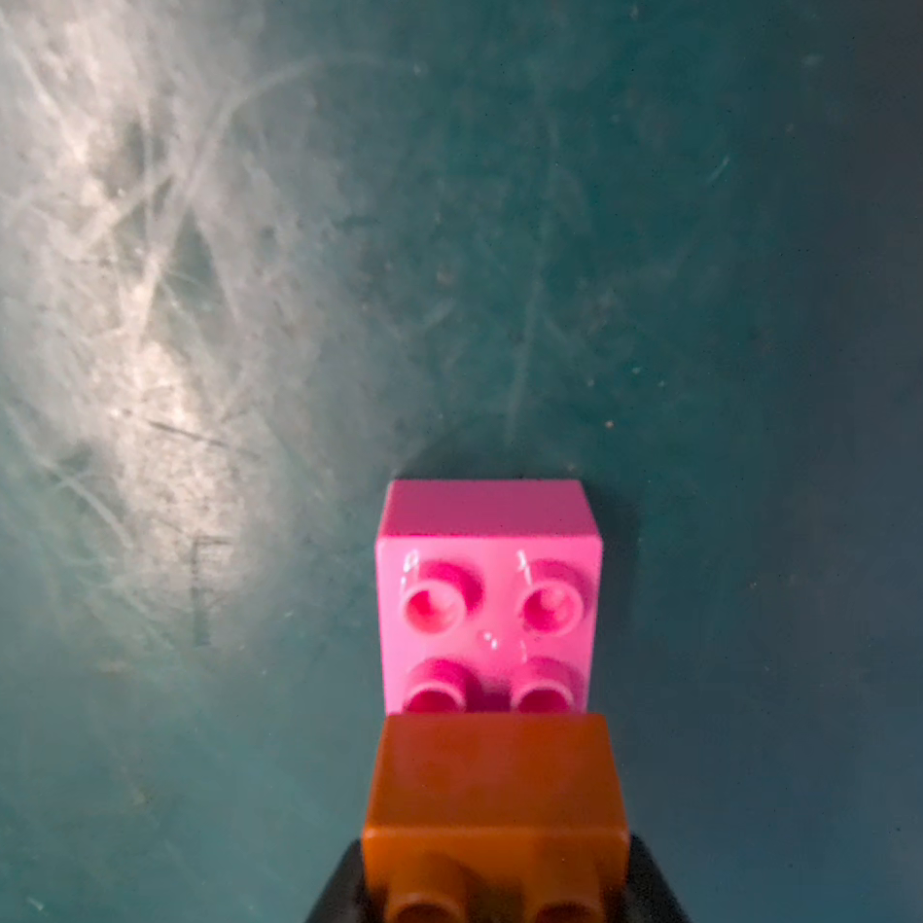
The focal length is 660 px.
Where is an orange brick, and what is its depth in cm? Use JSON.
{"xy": [497, 832], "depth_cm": 7.6}
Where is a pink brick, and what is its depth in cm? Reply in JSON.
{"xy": [491, 552], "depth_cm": 9.1}
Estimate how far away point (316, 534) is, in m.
0.11
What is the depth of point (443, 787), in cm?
8.0
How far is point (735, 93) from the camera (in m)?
0.09
